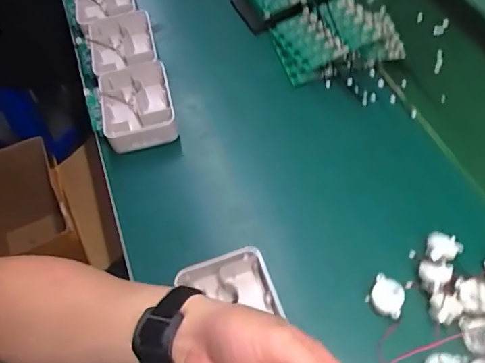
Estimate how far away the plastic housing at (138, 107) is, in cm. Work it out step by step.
Endpoints: (128, 66), (146, 148)
Physical size ~ 12.4 cm
Size in the image = sqrt((146 - 128)**2 + (148 - 66)**2) = 84 px
Focal length ~ 460 px
Distance = focal length * physical size / size in the image = 460 * 12.4 / 84 = 67.9 cm
